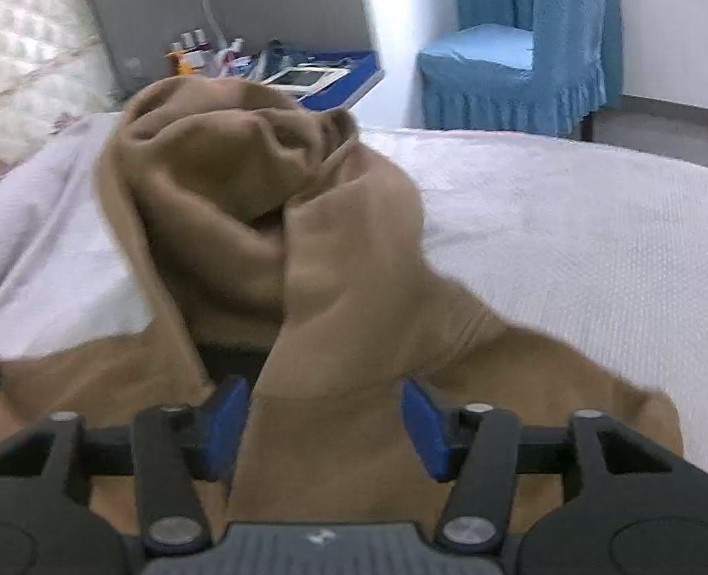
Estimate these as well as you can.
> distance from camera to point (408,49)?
Point (408,49) sits about 1.396 meters away.
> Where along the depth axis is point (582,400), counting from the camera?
Roughly 0.266 meters.
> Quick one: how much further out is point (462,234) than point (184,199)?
Roughly 0.092 meters.
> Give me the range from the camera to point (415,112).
1.473 meters, roughly.
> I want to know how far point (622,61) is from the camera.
Depth: 1.584 meters.
